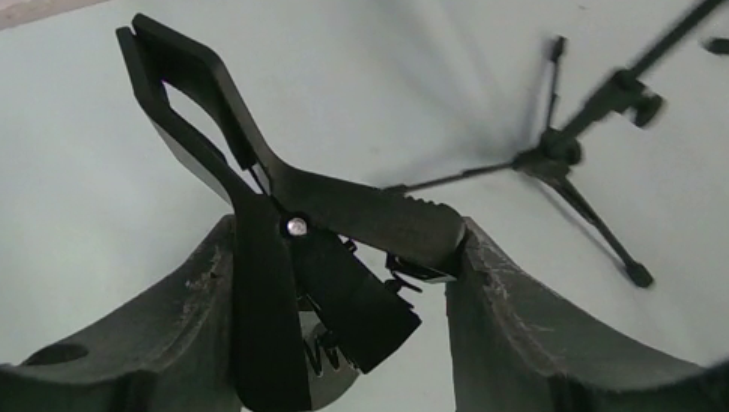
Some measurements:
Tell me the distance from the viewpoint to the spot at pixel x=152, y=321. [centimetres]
8.8
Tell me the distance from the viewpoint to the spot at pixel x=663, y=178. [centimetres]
52.7
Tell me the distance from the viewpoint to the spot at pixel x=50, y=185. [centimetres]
46.1
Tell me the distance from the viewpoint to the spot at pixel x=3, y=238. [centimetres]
44.7
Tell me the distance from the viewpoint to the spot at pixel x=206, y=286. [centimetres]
10.4
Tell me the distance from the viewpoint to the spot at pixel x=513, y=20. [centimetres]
55.1
